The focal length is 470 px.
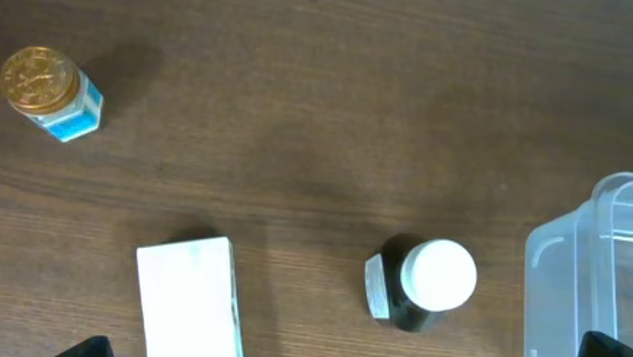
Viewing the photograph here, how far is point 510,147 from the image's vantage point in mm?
339

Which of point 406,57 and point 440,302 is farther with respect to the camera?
point 406,57

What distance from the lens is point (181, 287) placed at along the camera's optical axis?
0.266 meters

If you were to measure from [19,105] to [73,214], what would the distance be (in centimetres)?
7.2

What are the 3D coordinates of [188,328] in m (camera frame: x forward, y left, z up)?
(0.260, 0.069, -0.082)

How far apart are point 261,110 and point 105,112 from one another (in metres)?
0.103

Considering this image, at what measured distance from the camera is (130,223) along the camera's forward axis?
0.307 m

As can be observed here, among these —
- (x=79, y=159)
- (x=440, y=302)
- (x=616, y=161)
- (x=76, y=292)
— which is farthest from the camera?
(x=616, y=161)

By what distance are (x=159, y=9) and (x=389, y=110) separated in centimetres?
18.1

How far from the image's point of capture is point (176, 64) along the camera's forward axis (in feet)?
1.119

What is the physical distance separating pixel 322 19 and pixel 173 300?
22.5cm

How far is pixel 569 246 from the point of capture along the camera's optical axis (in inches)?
10.85

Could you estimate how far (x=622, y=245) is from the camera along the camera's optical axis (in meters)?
0.320

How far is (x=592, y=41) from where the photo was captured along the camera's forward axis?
0.371 m

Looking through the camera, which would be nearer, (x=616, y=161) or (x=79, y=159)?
(x=79, y=159)

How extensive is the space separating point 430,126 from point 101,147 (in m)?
0.224

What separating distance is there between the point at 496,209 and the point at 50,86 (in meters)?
0.289

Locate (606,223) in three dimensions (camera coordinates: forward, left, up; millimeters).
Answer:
(223, -144, -22)

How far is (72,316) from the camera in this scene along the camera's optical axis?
288 millimetres

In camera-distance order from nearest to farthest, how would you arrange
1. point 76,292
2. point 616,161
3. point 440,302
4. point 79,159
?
point 440,302
point 76,292
point 79,159
point 616,161

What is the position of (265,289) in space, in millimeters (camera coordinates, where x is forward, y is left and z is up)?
(300, 32, -70)

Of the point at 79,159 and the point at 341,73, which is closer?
the point at 79,159

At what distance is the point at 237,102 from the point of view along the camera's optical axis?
1.100 ft
